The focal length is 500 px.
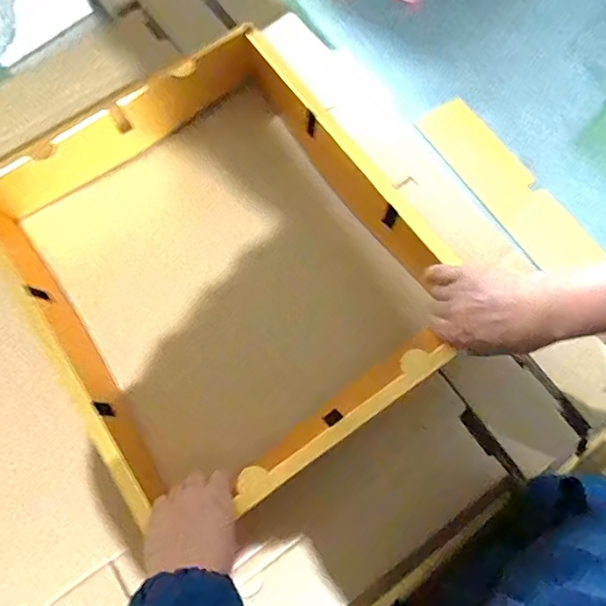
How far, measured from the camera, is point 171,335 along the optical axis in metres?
0.578

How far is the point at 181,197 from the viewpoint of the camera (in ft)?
2.035

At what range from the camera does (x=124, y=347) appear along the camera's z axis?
567 millimetres

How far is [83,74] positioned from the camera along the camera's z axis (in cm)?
70.0

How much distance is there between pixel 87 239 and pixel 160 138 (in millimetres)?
149

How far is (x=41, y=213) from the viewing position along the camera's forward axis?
579 millimetres

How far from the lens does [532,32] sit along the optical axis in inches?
30.72

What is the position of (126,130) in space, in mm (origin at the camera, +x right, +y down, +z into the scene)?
(-204, -200, 587)

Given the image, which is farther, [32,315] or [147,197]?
[147,197]

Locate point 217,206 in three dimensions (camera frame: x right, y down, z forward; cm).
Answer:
(-10.4, -11.7, 61.2)

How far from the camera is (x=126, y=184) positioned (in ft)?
1.994

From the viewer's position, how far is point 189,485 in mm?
447

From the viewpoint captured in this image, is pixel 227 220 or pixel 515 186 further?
pixel 515 186

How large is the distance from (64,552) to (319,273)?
0.410 metres

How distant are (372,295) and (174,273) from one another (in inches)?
9.31

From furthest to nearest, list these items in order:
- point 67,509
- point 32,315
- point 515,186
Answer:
point 515,186 > point 67,509 > point 32,315

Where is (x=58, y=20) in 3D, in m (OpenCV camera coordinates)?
(-0.391, -0.451, 0.813)

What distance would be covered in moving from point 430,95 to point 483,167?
0.165 m

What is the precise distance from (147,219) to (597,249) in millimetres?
577

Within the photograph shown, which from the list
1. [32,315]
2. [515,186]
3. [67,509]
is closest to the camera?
[32,315]

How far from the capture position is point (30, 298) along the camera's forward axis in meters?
0.510

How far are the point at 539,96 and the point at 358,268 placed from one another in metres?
0.464
